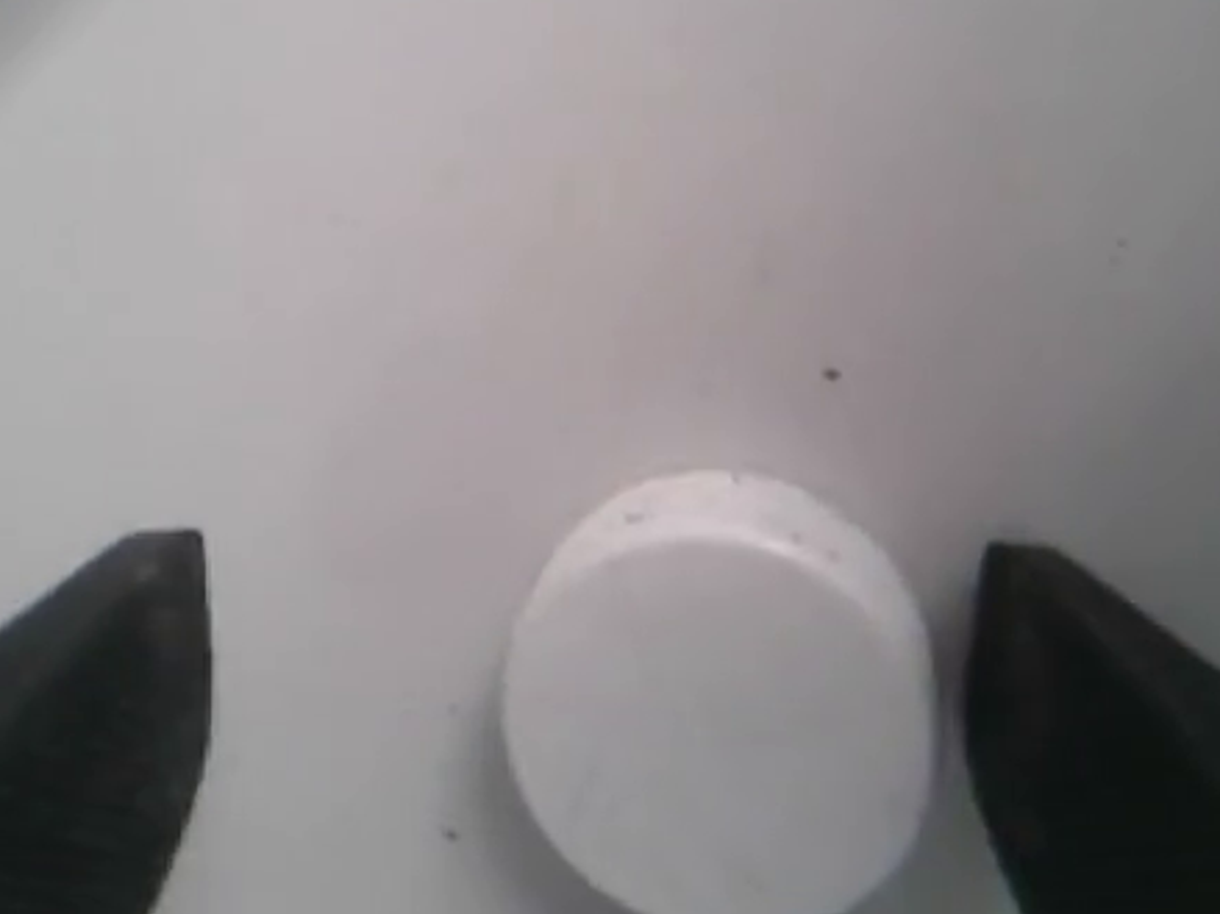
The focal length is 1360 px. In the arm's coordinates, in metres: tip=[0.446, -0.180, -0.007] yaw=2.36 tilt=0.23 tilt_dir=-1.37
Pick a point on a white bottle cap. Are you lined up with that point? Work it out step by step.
White bottle cap: pixel (715, 707)
Going straight down, the gripper lands at: (624, 603)
Gap right in the picture ≈ 0.008 m
Gap up in the picture ≈ -0.010 m
Picture right, in the arm's axes = (cos(yaw), sin(yaw)) = (cos(2.36), sin(2.36)) = (-0.710, 0.704)
Picture up, in the arm's axes = (-sin(yaw), cos(yaw)) = (-0.704, -0.710)
Move = gap right × picture right + gap up × picture up = 0.008 × (-0.710, 0.704) + (-0.010) × (-0.704, -0.710) = (0.001, 0.013) m
Goal = tip + move = (0.446, -0.180) + (0.001, 0.013) = (0.447, -0.167) m
Length of the move = √(0.001² + 0.013²) = 0.013 m
Lined up (within 0.02 m)? 0.013 < 0.02, so yes
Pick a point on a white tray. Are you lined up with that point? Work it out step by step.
White tray: pixel (546, 87)
Going straight down, the gripper lands at: (624, 603)
Gap right in the picture ≈ -0.010 m
Gap up in the picture ≈ 0.046 m
Picture right, in the arm's axes = (cos(yaw), sin(yaw)) = (cos(2.36), sin(2.36)) = (-0.710, 0.704)
Picture up, in the arm's axes = (-sin(yaw), cos(yaw)) = (-0.704, -0.710)
Move = gap right × picture right + gap up × picture up = -0.010 × (-0.710, 0.704) + 0.046 × (-0.704, -0.710) = (-0.025, -0.040) m
Goal = tip + move = (0.446, -0.180) + (-0.025, -0.040) = (0.421, -0.220) m
Length of the move = √((-0.025)² + (-0.040)²) = 0.047 m
Lined up (within 0.02 m)? 0.047 ≥ 0.02, so no
